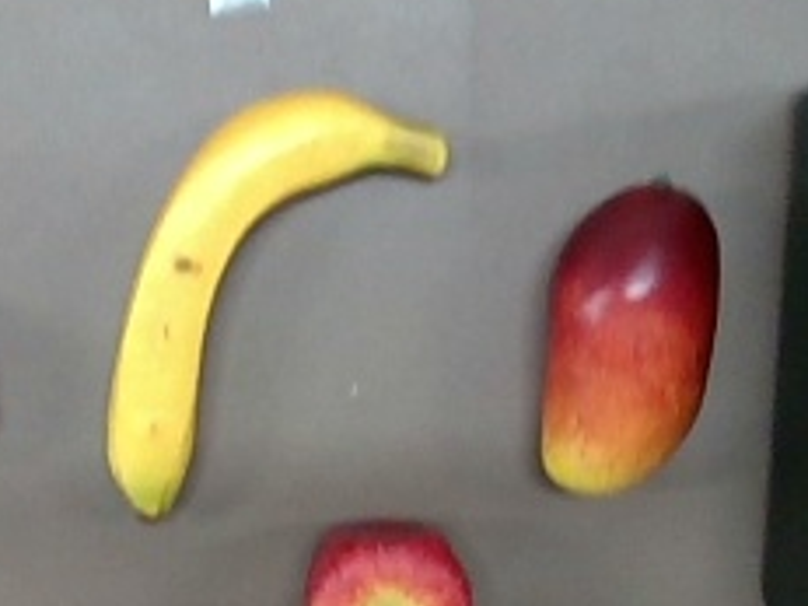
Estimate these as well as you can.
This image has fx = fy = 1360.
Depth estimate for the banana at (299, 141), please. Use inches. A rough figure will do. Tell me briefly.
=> The banana at (299, 141) sits 20 inches from the camera.
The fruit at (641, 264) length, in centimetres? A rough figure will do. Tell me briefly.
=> At its longest, the fruit at (641, 264) measures roughly 11 centimetres.
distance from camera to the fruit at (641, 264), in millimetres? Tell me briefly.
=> The fruit at (641, 264) lies at roughly 495 millimetres from the camera.
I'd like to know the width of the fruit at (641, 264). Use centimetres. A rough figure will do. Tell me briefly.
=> The width of the fruit at (641, 264) is 6 centimetres.
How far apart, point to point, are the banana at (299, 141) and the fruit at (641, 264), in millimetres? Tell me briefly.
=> The fruit at (641, 264) lies at a distance from the banana at (299, 141) of about 134 millimetres.
